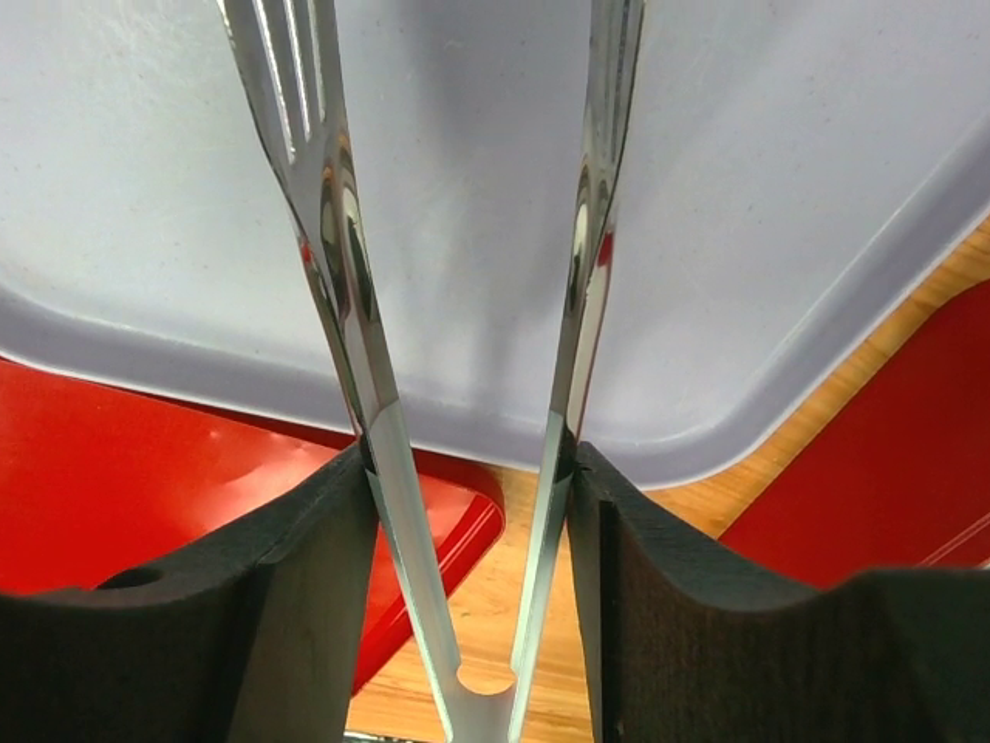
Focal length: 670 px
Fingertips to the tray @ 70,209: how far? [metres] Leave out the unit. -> 0.104
